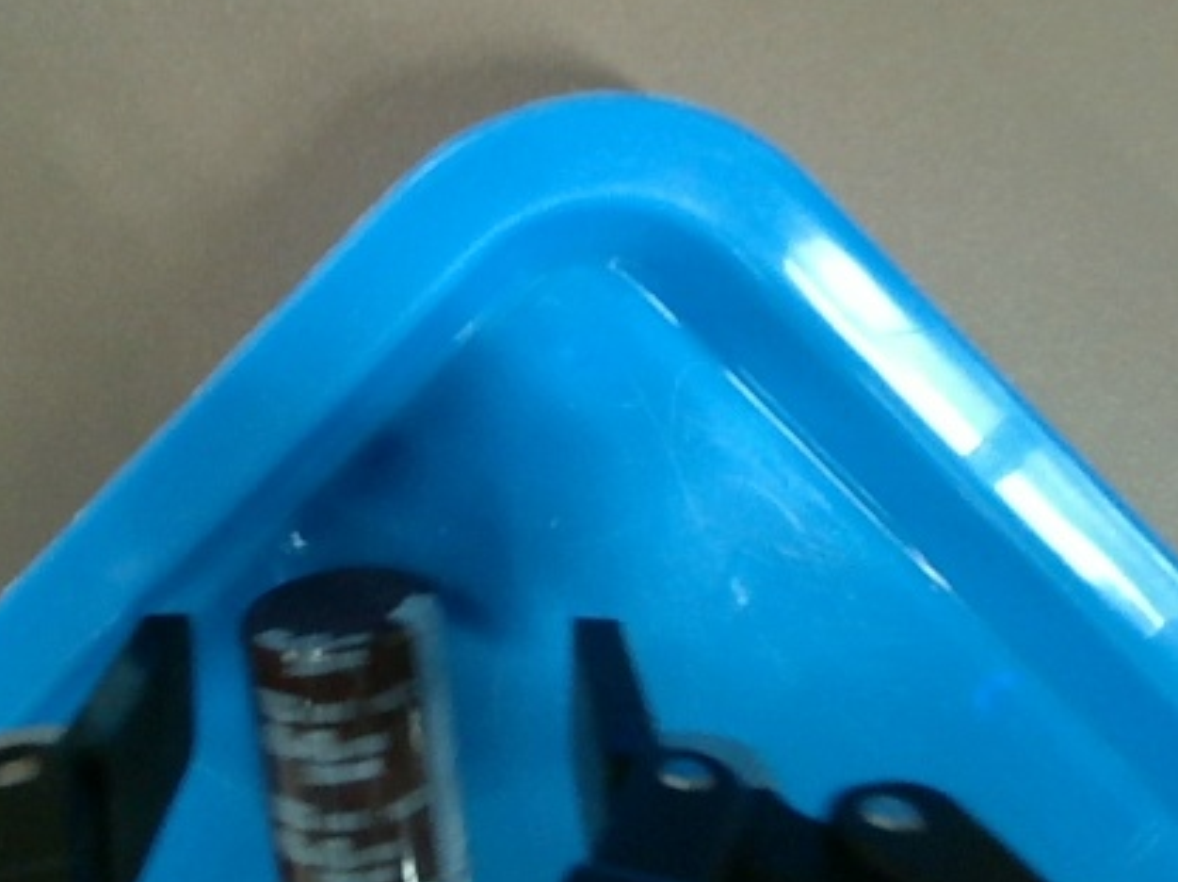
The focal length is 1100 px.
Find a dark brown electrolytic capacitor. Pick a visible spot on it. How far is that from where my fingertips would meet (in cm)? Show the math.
Where the fingertips would meet: at (378, 709), depth ≈ 16.4 cm
Dark brown electrolytic capacitor: at (354, 750), depth ≈ 15.3 cm
Forward = object depth - fingertip depth = 15.3 - 16.4 = -1.1 cm
Right of the fingertips ≈ -0.3 cm
Down from the fingertips ≈ 0.2 cm
Straight-line distance = √(forward² + right² + down²) = √((-1.1)² + (-0.3)² + 0.2²) = 1.2 cm
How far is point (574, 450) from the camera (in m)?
0.17
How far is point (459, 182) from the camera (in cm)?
13.7
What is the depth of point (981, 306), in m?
0.17
